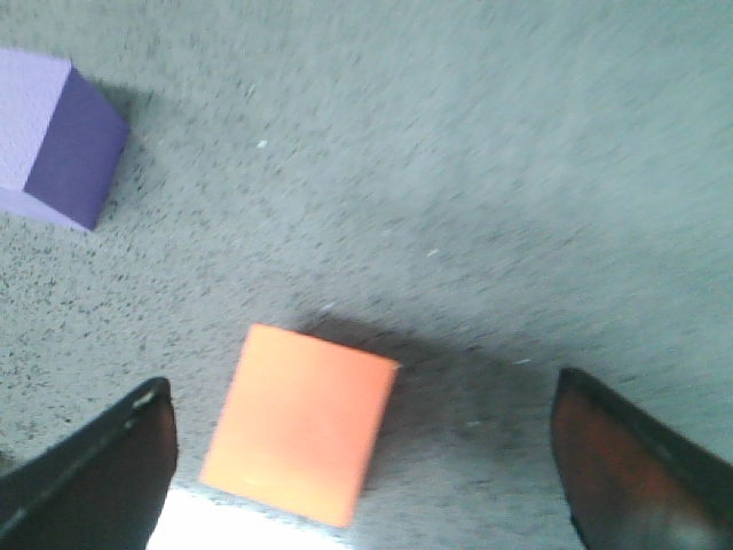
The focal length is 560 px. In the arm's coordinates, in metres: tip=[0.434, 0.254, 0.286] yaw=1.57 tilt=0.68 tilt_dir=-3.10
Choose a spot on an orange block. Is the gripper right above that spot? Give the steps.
Orange block: at (291, 447)
Spot straight below the gripper: (389, 433)
Gap right in the image ~ -0.036 m
Gap up in the image ~ -0.005 m
Image right, in the arm's axes = (cos(yaw), sin(yaw)) = (cos(1.57), sin(1.57)) = (0.001, 1.000)
Image up, in the arm's axes = (-sin(yaw), cos(yaw)) = (-1.000, 0.001)
Move = gap right * image right + gap up * image up = -0.036 * (0.001, 1.000) + (-0.005) * (-1.000, 0.001) = (0.005, -0.036) m
Goal = tip + move = (0.434, 0.254) + (0.005, -0.036) = (0.439, 0.218) m
Distance to move = sqrt(0.005**2 + (-0.036)**2) = 0.036 m
Lined up (within 0.02 m)? 0.036 >= 0.02, so no
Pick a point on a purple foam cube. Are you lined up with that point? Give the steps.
Purple foam cube: at (62, 134)
Spot straight below the gripper: (389, 433)
Gap right in the image ~ -0.138 m
Gap up in the image ~ 0.127 m
Image right, in the arm's axes = (cos(yaw), sin(yaw)) = (cos(1.57), sin(1.57)) = (0.001, 1.000)
Image up, in the arm's axes = (-sin(yaw), cos(yaw)) = (-1.000, 0.001)
Move = gap right * image right + gap up * image up = -0.138 * (0.001, 1.000) + 0.127 * (-1.000, 0.001) = (-0.127, -0.138) m
Goal = tip + move = (0.434, 0.254) + (-0.127, -0.138) = (0.307, 0.116) m
Distance to move = sqrt((-0.127)**2 + (-0.138)**2) = 0.188 m
Lined up (within 0.02 m)? 0.188 >= 0.02, so no
